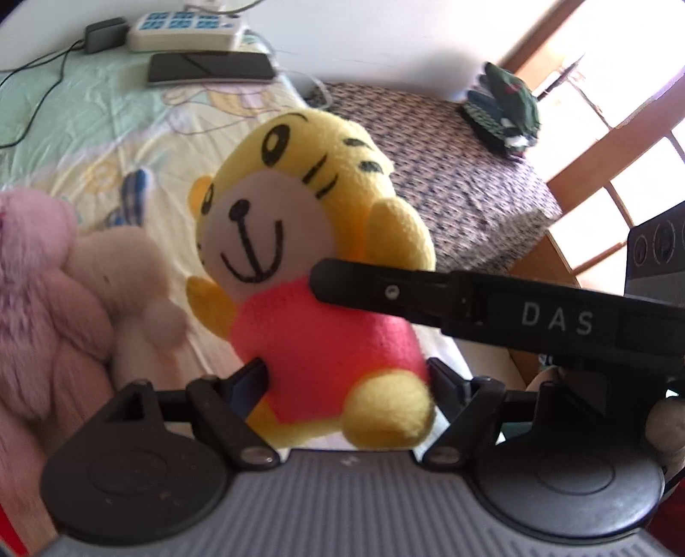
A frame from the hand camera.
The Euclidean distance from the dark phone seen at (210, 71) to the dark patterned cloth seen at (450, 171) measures 54 cm.
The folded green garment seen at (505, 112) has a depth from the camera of 79 cm.
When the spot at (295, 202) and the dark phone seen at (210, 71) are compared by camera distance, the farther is the dark phone seen at (210, 71).
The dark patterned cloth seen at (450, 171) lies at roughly 67 cm from the camera.
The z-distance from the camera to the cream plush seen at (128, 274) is 14 cm.
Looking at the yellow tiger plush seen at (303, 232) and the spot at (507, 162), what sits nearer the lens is the yellow tiger plush seen at (303, 232).
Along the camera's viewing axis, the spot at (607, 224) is 109 cm out.
